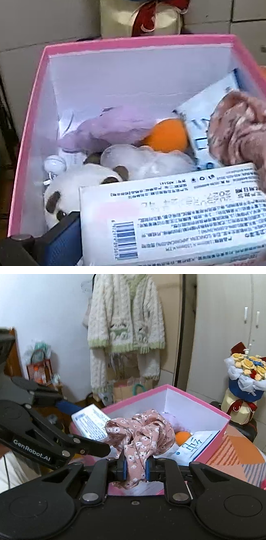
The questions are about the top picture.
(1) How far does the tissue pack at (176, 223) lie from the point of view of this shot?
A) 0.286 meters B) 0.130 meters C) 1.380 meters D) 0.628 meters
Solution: B) 0.130 meters
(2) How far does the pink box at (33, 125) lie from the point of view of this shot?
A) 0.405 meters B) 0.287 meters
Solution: B) 0.287 meters
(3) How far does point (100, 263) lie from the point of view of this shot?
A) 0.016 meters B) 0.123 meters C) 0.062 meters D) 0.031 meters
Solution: B) 0.123 meters
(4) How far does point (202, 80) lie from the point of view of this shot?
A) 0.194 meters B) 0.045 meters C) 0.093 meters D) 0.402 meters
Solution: D) 0.402 meters
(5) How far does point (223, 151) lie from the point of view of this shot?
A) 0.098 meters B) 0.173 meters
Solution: B) 0.173 meters
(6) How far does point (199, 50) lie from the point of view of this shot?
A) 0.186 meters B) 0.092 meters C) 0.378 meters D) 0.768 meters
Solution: C) 0.378 meters
